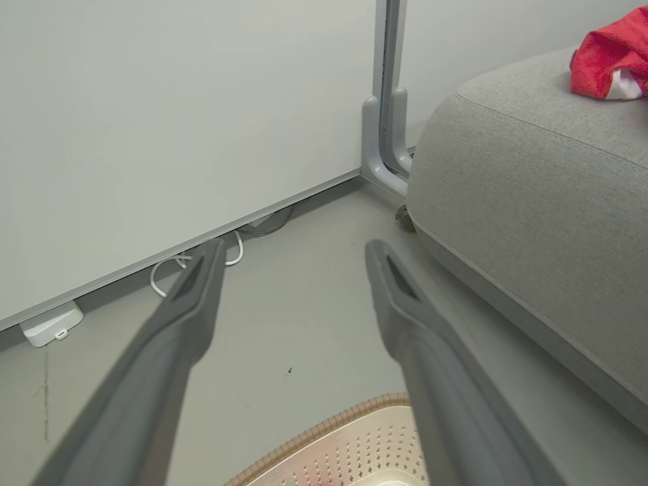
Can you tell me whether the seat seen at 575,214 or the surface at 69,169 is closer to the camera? The seat seen at 575,214
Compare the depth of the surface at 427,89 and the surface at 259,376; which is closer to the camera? The surface at 259,376
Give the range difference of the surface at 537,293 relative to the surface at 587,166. 8.9 centimeters
